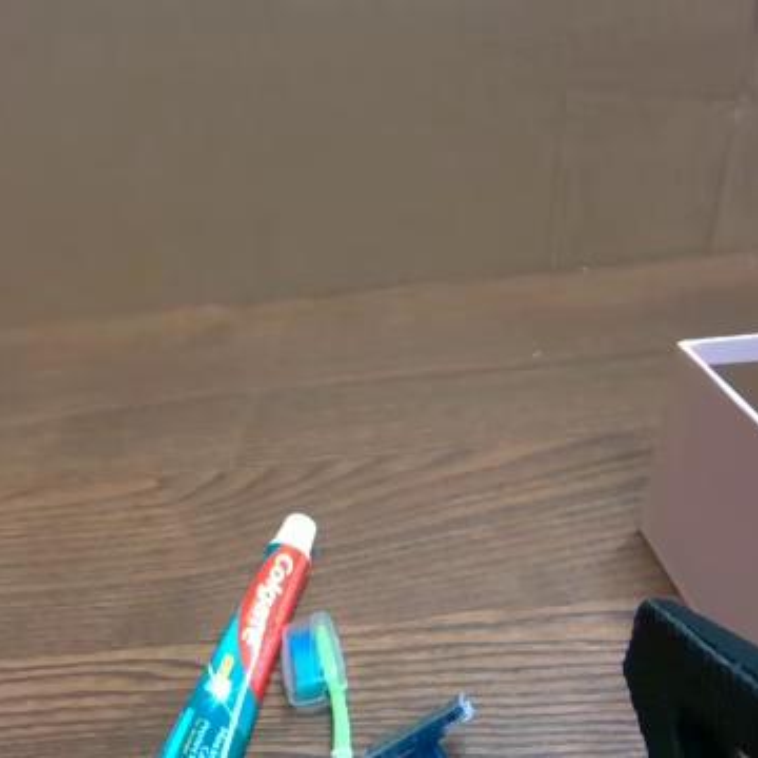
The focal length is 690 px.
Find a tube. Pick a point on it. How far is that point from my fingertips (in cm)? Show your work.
Where the fingertips would meet: pixel (293, 623), depth: about 9.5 cm
Tube: pixel (224, 706), depth: about 25.3 cm
Forward = object depth - fingertip depth = 25.3 - 9.5 = 15.8 cm
Right of the fingertips: about -2.7 cm
Down from the fingertips: about 8.7 cm
Straight-line distance = sqrt(forward^2 + right^2 + down^2) = sqrt(15.8^2 + (-2.7)^2 + 8.7^2) = 18.2 cm
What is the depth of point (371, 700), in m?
0.266
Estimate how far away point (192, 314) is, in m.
0.602
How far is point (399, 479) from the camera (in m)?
0.381
